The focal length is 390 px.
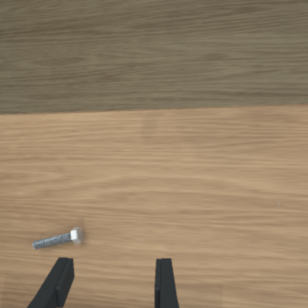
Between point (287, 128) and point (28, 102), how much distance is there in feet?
3.31

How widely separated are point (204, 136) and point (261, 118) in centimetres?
3.7

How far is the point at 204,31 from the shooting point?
1.01m

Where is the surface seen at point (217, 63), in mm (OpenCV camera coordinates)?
(160, -228, 978)

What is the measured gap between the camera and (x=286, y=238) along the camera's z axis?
219 mm

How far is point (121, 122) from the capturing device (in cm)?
27.2

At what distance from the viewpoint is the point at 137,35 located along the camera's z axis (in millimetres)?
1076

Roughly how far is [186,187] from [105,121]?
0.08m

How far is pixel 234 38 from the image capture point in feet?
3.22

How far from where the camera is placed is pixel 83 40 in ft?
3.71

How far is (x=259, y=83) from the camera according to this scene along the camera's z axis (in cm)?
92.9

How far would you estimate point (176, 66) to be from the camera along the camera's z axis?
3.319 feet

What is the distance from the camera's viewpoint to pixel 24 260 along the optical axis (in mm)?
267

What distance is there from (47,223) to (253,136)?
0.15m

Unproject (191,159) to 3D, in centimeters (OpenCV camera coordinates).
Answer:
(2.4, 0.3, 24.9)

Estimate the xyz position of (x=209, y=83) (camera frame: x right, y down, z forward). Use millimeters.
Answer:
(140, -177, 970)
